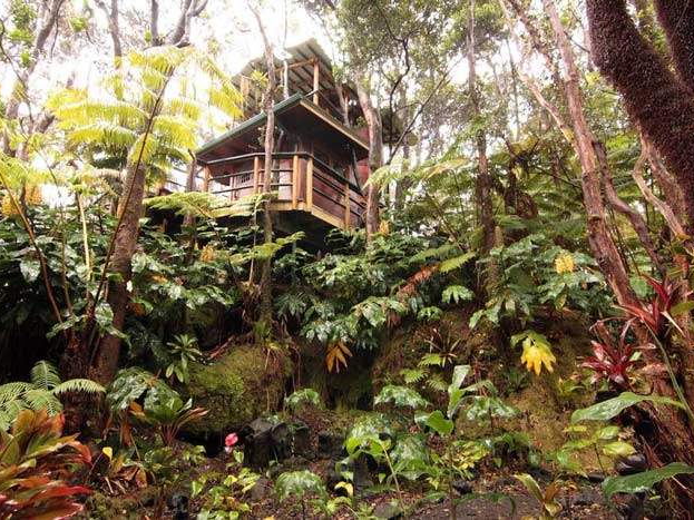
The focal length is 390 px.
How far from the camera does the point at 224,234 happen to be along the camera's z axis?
19.2 ft

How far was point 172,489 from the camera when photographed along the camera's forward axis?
3045 mm

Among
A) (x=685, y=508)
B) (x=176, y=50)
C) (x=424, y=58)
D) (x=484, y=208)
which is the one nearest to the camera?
(x=685, y=508)

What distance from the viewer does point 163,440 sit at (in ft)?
10.5

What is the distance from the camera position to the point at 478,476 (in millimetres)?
3680

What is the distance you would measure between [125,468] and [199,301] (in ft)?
5.99

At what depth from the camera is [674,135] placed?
1448mm

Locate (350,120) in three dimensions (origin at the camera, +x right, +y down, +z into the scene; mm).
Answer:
(97, -4896, 13784)

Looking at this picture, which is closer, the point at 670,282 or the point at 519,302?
the point at 670,282

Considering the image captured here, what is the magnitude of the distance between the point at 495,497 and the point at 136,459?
276 cm

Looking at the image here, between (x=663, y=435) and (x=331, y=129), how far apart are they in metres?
9.88

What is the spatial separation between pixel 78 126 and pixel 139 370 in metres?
2.68

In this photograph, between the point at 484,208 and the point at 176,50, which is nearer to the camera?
the point at 176,50

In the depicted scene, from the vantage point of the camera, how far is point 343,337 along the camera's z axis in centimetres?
522

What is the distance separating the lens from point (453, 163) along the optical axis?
17.2 ft

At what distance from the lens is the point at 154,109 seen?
3.50 meters

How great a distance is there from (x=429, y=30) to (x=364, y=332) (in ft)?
23.9

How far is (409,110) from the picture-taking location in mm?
13760

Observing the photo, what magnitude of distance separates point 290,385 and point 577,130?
464 centimetres

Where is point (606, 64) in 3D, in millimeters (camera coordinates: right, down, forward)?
(1136, -861, 1772)

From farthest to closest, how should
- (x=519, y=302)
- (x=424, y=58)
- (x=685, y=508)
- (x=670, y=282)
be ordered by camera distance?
(x=424, y=58) → (x=519, y=302) → (x=670, y=282) → (x=685, y=508)

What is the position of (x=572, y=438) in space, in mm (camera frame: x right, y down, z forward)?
(2205, 1753, 3956)

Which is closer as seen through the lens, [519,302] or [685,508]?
[685,508]
